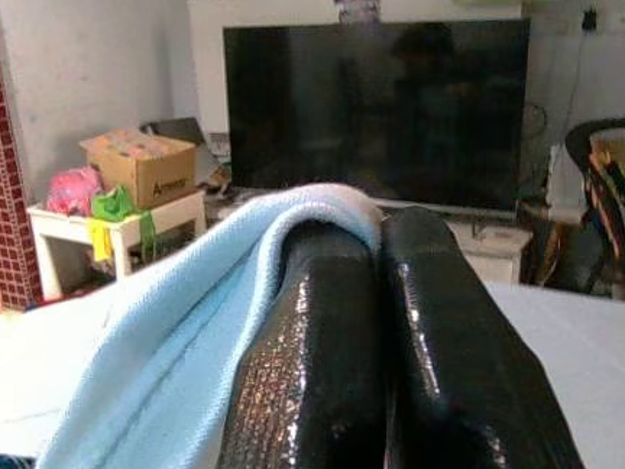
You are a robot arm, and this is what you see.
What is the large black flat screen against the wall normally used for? It is normally used for watching programmes and videos.
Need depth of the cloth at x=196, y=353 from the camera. 95 mm.
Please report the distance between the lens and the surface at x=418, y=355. 64 mm.
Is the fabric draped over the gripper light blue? Yes, it's light blue.
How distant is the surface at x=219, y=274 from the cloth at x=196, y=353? 13 mm.
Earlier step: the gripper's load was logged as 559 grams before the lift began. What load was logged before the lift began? The logged load was 559 grams.
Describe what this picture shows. A black gripper holds a piece of fabric above a white surface in a room with a television, a cardboard box on a small white table and a chair off to the right.
